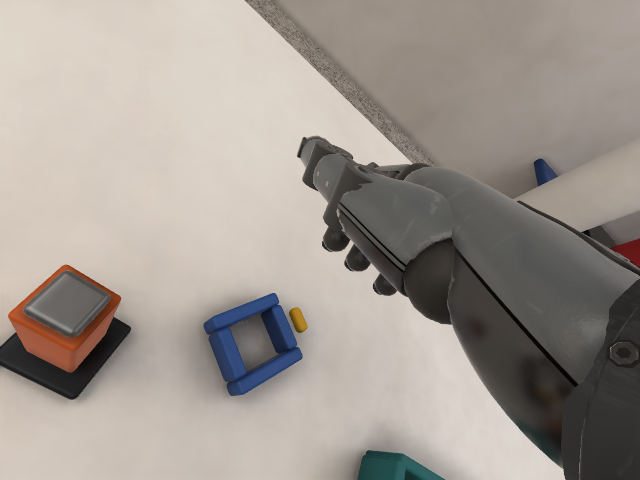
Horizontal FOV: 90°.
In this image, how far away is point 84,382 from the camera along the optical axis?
7.61 inches

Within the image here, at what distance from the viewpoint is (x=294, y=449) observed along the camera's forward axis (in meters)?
0.255

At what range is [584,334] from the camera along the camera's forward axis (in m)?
0.051

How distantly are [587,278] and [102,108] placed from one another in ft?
1.132

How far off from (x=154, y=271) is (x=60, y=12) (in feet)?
0.850

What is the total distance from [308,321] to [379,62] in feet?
7.127

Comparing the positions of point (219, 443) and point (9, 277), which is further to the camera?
point (219, 443)

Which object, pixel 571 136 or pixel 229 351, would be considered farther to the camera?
pixel 571 136

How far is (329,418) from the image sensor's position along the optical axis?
0.283 metres

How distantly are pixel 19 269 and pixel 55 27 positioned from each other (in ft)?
0.741

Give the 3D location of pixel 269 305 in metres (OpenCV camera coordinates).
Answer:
(-0.042, 0.054, 0.267)

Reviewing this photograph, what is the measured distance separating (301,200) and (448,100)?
82.78 inches

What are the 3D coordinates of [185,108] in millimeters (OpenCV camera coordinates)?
(-138, -135, 330)

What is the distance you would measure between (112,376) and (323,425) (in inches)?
6.66

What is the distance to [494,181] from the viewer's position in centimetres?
237.3

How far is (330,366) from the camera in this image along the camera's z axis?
30.5 cm

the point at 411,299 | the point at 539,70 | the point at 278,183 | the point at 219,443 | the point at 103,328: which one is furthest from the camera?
the point at 539,70

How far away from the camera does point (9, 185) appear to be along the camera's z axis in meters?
0.218

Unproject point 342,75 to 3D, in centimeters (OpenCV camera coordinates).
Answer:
(15.1, -110.3, 215.9)

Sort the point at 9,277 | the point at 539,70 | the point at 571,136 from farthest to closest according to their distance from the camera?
the point at 571,136
the point at 539,70
the point at 9,277

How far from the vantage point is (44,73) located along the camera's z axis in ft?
0.860

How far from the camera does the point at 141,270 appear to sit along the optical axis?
24.4 centimetres

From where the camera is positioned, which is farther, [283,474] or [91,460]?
[283,474]
